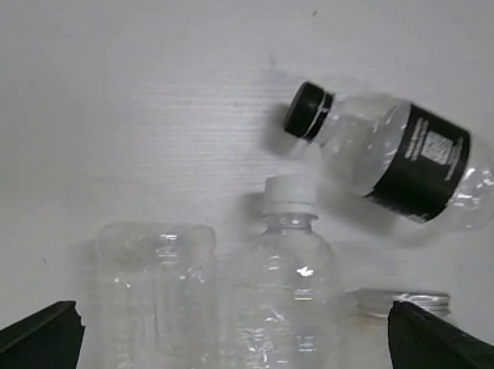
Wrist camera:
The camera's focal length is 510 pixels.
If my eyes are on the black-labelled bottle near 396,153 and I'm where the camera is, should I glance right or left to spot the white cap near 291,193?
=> left
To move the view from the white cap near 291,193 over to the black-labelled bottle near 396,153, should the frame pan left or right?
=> right
